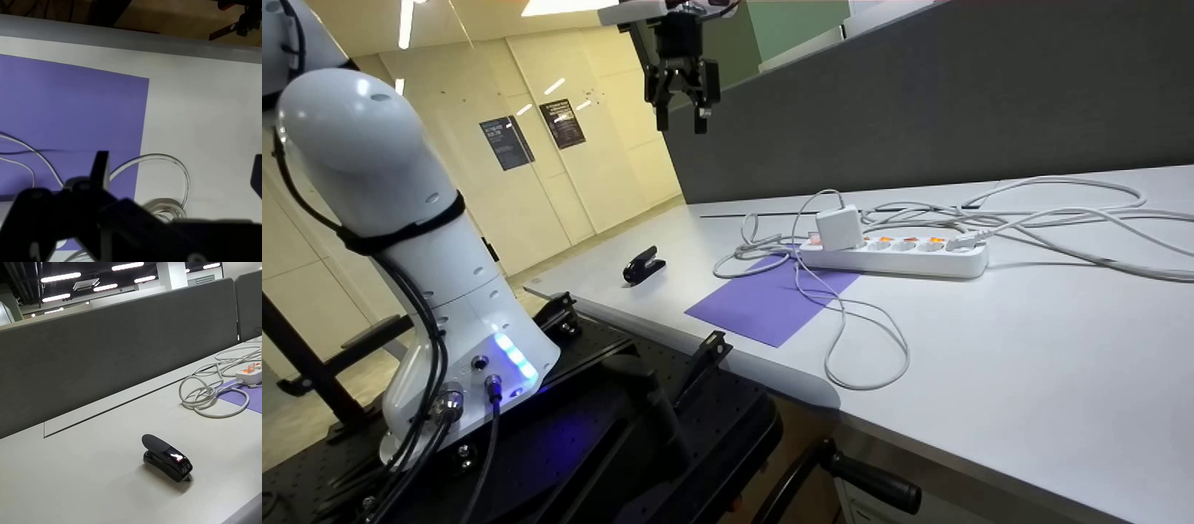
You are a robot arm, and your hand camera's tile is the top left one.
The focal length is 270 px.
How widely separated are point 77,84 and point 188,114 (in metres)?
0.213

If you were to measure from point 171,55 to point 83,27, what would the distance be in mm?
162

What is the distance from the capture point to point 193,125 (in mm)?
513

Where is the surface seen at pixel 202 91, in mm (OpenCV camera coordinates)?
(135, -75, 508)

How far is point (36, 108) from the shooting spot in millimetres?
437

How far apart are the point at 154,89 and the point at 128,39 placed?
0.098 m

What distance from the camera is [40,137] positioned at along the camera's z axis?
445 mm

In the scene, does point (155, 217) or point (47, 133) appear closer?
point (155, 217)

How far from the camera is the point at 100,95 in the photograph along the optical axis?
0.461 metres

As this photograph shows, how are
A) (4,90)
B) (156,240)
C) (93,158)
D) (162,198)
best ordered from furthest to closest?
(162,198) → (93,158) → (4,90) → (156,240)

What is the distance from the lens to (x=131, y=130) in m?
0.483

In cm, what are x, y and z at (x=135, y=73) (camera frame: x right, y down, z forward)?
(0.8, -10.1, 47.1)

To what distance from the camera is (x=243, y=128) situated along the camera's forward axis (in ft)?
1.780

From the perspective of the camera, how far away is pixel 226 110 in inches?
20.74

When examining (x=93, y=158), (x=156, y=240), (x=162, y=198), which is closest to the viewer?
(x=156, y=240)

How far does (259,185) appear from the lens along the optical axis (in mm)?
151

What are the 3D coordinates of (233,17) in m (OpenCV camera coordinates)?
(0.546, -0.610, 1.432)

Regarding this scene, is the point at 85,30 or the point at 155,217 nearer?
the point at 155,217

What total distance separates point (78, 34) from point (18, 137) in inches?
7.61

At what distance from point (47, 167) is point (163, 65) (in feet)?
0.889

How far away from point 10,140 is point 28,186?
0.273 ft

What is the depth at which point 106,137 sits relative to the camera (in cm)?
47.3
